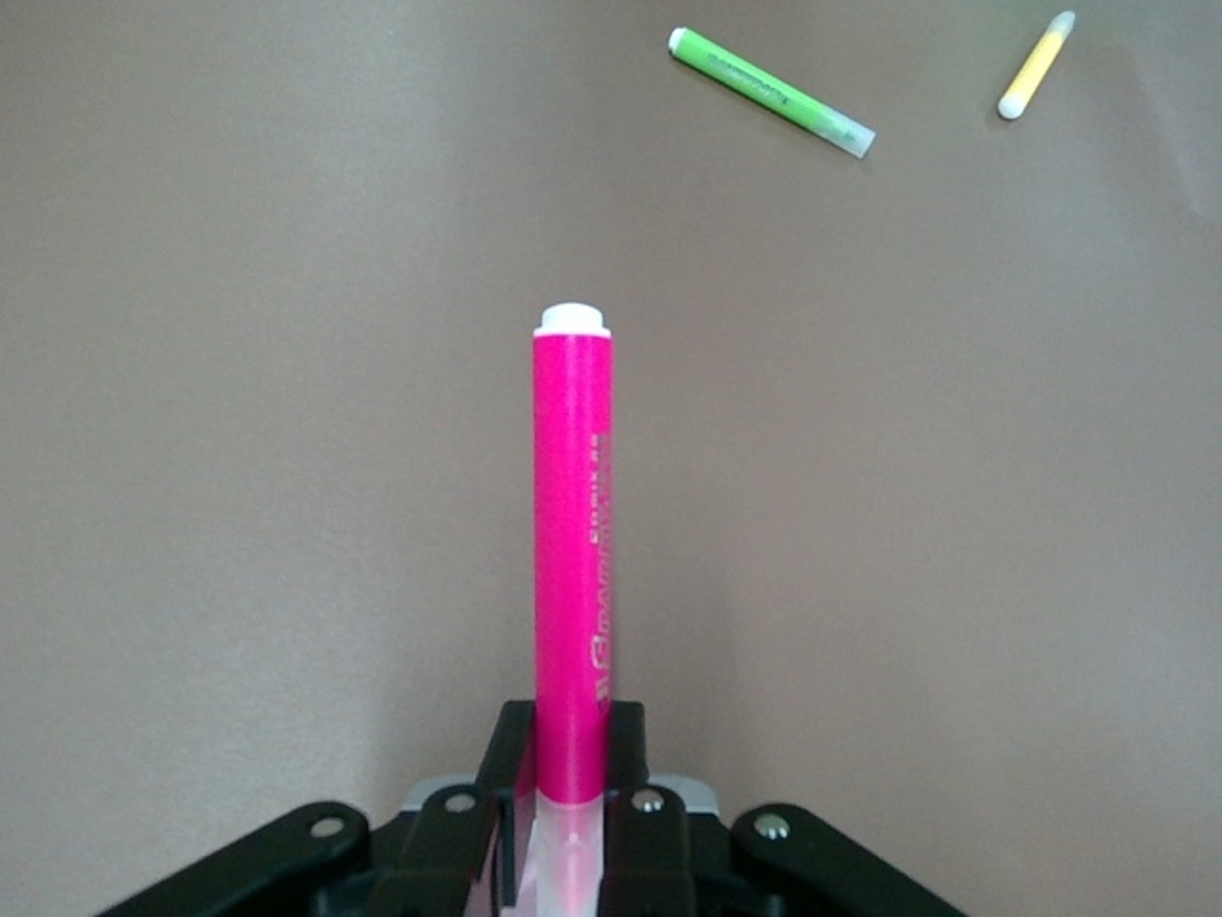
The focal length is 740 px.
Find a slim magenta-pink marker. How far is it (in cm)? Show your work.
Location: (575, 348)
Endpoints: (572, 304), (572, 805)
Apparent size = 805 − 304 = 501 px
Physical size ≈ 9.7 cm
Depth = focal length × physical size / apparent size = 740 × 9.7 / 501 = 14.3 cm
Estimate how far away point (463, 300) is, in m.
0.331
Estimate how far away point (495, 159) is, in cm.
37.0
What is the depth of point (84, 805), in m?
0.227
